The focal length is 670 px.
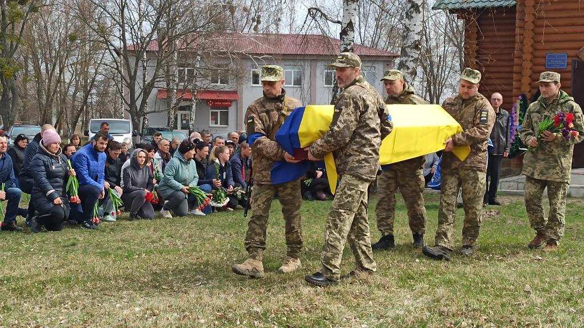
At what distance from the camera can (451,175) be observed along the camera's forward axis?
7.70 meters

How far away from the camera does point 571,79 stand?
627 inches

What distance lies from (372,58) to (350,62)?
39382 mm

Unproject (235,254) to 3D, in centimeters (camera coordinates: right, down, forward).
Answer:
(-68, 109, 802)

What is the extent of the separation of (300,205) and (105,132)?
6.38 m

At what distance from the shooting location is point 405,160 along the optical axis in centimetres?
799

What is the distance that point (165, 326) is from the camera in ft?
16.4

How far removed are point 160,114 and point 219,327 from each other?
4651 centimetres

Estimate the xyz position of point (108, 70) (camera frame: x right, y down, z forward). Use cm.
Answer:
(-1151, -585, 4162)

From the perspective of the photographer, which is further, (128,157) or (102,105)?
(102,105)

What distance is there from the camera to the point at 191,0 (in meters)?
29.3

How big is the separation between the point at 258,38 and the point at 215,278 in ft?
97.6

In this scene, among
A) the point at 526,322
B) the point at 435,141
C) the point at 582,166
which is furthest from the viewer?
the point at 582,166

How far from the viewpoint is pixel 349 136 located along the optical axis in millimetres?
5996

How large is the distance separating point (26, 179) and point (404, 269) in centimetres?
689

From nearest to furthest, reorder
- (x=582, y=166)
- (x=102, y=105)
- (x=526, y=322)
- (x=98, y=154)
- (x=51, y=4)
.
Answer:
(x=526, y=322), (x=98, y=154), (x=582, y=166), (x=51, y=4), (x=102, y=105)

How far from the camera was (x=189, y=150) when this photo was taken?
12.6 meters

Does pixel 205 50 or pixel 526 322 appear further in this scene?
pixel 205 50

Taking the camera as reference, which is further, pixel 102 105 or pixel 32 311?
pixel 102 105

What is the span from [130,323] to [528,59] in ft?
44.3

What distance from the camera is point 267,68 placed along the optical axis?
6.68 metres

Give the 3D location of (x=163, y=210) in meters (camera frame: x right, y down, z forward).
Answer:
(-2.41, 0.87, 12.48)

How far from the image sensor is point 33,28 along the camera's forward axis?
40531mm
